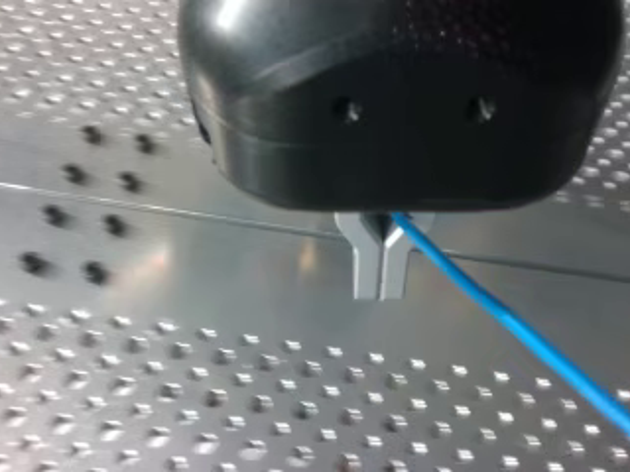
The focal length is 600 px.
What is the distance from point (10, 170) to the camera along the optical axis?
0.332 metres

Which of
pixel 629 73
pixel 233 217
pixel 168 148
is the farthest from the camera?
pixel 629 73

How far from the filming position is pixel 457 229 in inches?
13.17

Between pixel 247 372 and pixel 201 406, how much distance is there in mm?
25

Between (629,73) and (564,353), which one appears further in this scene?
(629,73)

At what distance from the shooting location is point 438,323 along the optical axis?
0.297m

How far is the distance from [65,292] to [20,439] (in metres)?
0.071

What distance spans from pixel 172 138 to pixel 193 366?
0.483ft

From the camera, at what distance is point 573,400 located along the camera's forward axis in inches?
10.91

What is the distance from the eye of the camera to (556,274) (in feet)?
1.054

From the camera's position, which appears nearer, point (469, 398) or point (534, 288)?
point (469, 398)

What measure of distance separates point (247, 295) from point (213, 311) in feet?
0.059

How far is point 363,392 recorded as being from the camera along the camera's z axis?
0.271 meters

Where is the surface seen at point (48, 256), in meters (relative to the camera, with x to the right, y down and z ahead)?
(-0.132, 0.010, 0.301)

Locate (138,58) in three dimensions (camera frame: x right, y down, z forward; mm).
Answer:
(-114, -116, 398)

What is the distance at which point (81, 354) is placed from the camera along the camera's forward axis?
272 mm

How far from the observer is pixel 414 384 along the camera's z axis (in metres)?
0.275

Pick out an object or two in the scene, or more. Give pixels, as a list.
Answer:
- blue cable (542,347)
